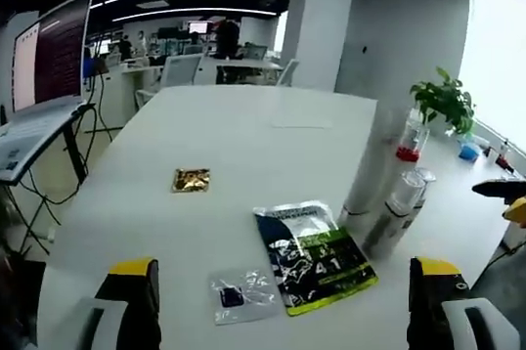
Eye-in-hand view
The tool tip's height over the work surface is 10.4cm.
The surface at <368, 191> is 7.2cm above the work surface.
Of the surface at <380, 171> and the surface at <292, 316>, the surface at <380, 171> is higher.
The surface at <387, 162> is 11.5cm above the work surface.
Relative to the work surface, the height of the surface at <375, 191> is 7.2cm.
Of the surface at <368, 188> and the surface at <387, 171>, the surface at <387, 171> is higher.
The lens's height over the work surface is 21.3cm.
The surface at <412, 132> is 15.3cm above the work surface.
